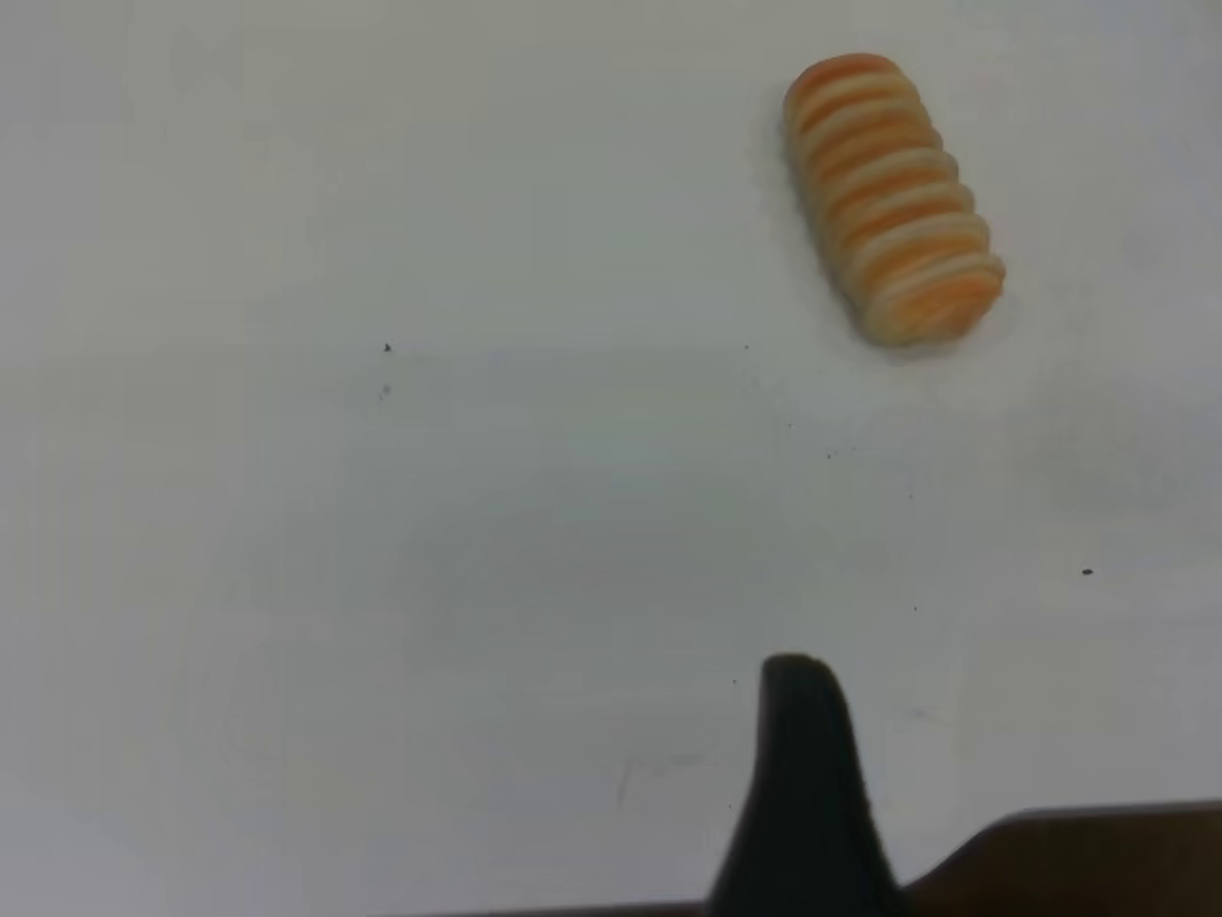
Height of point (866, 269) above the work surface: 3.0cm.
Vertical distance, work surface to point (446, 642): 0.0cm.
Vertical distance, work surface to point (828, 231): 1.9cm.
